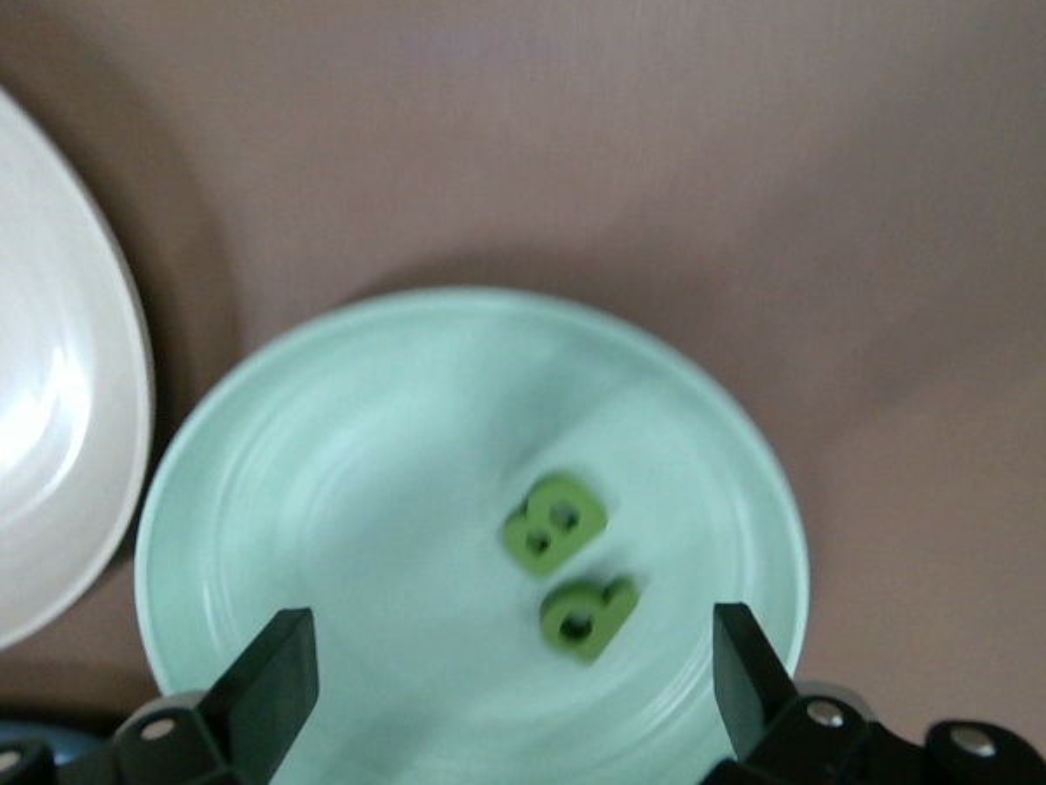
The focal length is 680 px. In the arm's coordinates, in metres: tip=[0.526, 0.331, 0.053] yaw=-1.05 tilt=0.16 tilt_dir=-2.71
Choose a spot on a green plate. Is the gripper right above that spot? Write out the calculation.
Green plate: pixel (351, 475)
Spot straight below the gripper: (527, 516)
Error right in the picture ≈ -0.056 m
Error up in the picture ≈ 0.013 m
Picture right, in the arm's axes = (cos(yaw), sin(yaw)) = (cos(-1.05), sin(-1.05)) = (0.498, -0.867)
Picture up, in the arm's axes = (-sin(yaw), cos(yaw)) = (0.867, 0.498)
Move = error right · picture right + error up · picture up = -0.056 · (0.498, -0.867) + 0.013 · (0.867, 0.498) = (-0.017, 0.055) m
Target = tip + move = (0.526, 0.331) + (-0.017, 0.055) = (0.509, 0.386) m
Distance to move = √((-0.017)² + 0.055²) = 0.058 m
Lined up (within 0.02 m)? 0.058 ≥ 0.02, so no
